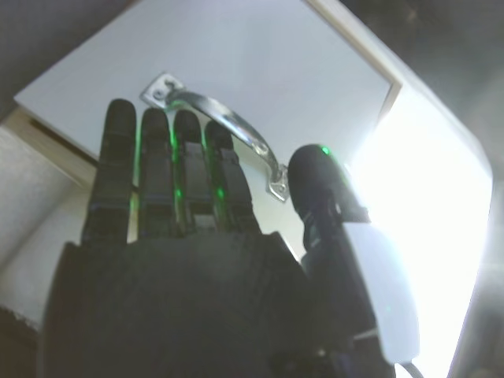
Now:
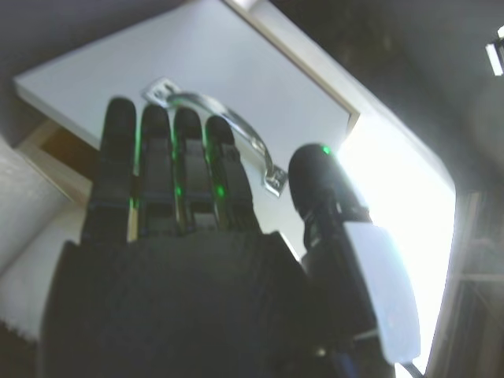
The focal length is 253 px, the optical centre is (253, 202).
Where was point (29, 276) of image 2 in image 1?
[35, 264]
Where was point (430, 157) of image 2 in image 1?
[468, 141]
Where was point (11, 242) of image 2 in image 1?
[13, 229]
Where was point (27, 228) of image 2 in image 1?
[29, 214]
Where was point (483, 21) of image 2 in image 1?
out of view
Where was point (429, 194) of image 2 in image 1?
[466, 183]
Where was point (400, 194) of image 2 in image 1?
[434, 181]
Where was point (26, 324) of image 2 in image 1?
[33, 314]
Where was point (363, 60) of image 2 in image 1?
[397, 31]
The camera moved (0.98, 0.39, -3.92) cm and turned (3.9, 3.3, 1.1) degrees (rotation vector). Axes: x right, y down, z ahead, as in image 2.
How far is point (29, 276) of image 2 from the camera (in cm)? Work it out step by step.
Same point in image 1: (35, 264)
Lens distortion: too large to triangulate
Depth by eye ≈ 32.7 cm
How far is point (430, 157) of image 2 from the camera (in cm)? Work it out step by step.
Same point in image 1: (468, 141)
Lens distortion: too large to triangulate
Depth by eye ≈ 67.8 cm
